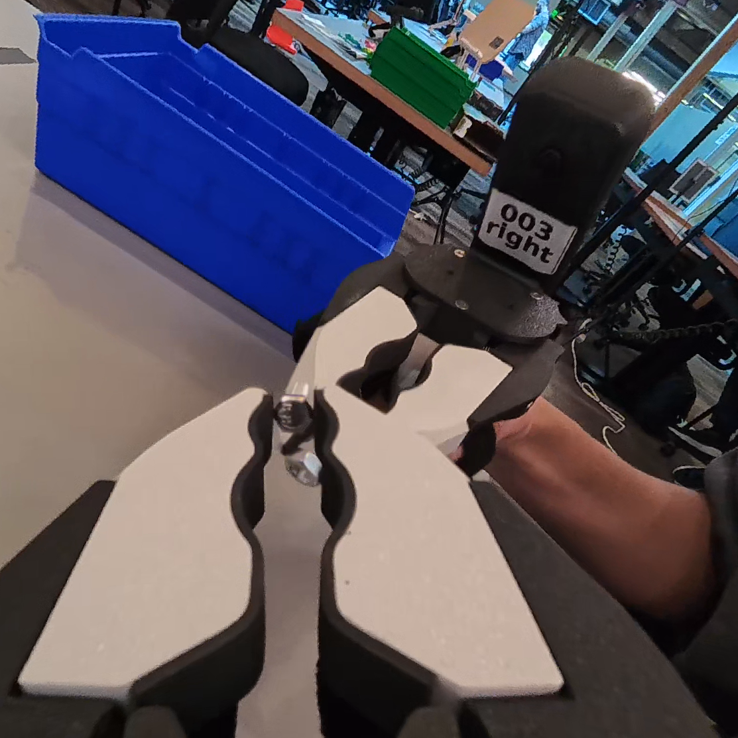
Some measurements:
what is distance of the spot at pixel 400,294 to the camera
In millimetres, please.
239
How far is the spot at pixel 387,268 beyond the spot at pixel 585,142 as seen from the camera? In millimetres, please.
39
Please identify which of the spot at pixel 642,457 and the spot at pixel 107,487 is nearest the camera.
spot at pixel 107,487
